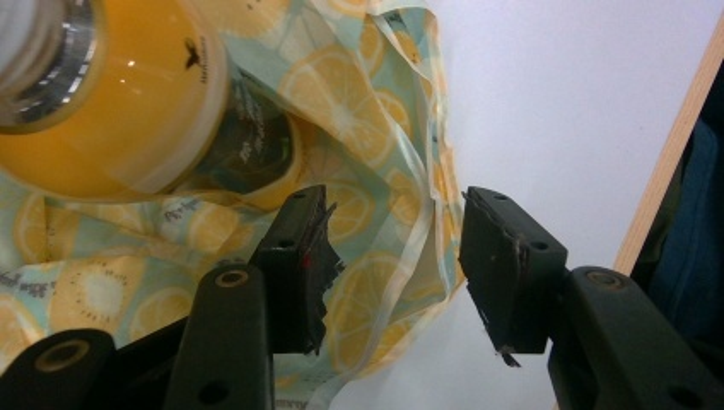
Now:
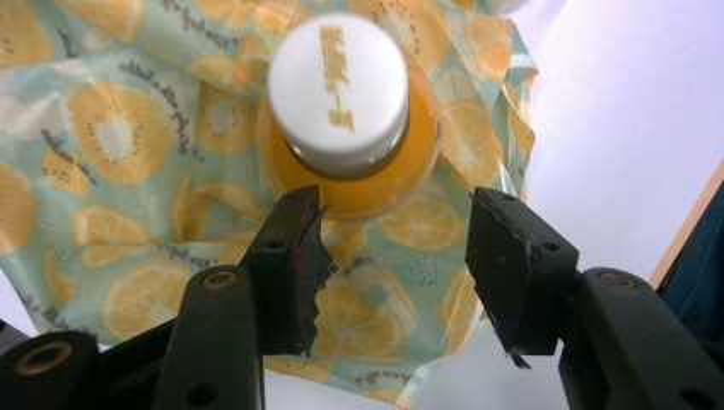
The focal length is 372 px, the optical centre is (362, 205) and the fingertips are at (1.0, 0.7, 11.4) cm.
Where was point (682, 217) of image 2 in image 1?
[645, 179]
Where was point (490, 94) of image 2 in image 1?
[350, 35]
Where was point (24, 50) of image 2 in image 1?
out of view
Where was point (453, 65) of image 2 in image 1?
[302, 7]
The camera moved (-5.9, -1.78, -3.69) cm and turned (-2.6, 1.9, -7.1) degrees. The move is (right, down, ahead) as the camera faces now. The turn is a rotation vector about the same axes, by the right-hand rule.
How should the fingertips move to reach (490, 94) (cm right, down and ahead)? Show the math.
In image 1: (350, 35)
Lens distortion: small
Corrected for the turn = (350, 35) rotated by (2.6, -1.9, 7.1) degrees = (360, 13)
Shift in x = 360 − 490 = -130 px
Pixels from centre = 360 − 362 = -2 px
Depth = (focal length × move right − pixels from centre × move ahead) ÷ shift = (372 × (-5.9) − (-2) × (-3.69)) ÷ (-130) = (-2194.8 − 7.38) ÷ (-130) = -2202.18 ÷ (-130) = 16.9 cm
Right of the camera = (x − centre x) × depth ÷ focal length = (490 − 362) × 16.9 ÷ 372 = 5.8 cm
Down from the camera = (y − centre y) × depth ÷ focal length = (94 − 205) × 16.9 ÷ 372 = -5.0 cm
From the fingertips = (right, down, depth) − fingertips = (5.8, -5.0, 16.9) − (1.0, 0.7, 11.4) = (4.8, -5.7, 5.5) cm
Would closing now pinch that exact spot? no
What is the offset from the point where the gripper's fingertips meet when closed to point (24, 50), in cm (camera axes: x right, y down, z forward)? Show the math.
In image 1: out of view, so can't triangulate
Depth by eye ≈ 15.6 cm
Right of the camera ≈ -14.3 cm
Down from the camera ≈ -6.6 cm
From the fingertips = (right, down, depth) − fingertips = (-14.3, -6.6, 15.6) − (1.0, 0.7, 11.4) = (-15.3, -7.3, 4.2) cm
Would closing now pinch that exact spot? no
